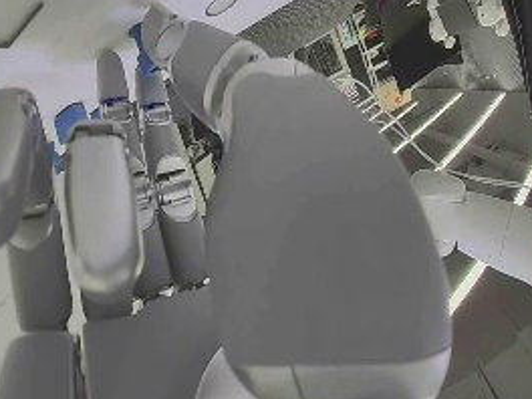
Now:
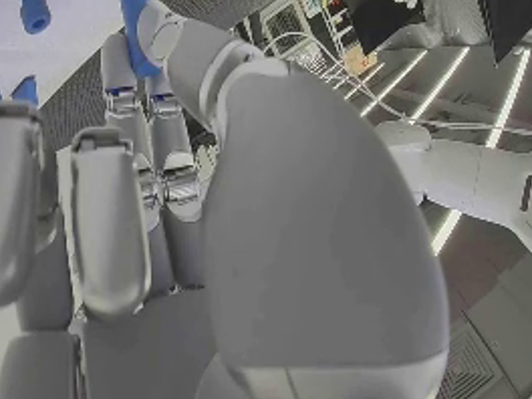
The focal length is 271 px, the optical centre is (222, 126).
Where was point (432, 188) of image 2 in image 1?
[461, 238]
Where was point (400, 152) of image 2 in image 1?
[433, 201]
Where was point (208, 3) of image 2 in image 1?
[267, 42]
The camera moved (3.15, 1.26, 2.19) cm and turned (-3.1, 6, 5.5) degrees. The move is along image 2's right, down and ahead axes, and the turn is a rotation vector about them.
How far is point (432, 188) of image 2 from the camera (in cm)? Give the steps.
Same point in image 1: (461, 238)
Lens distortion: too large to triangulate
Depth: about 36.2 cm
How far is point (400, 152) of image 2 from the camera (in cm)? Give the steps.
Same point in image 1: (433, 201)
Lens distortion: too large to triangulate
Depth: about 38.7 cm
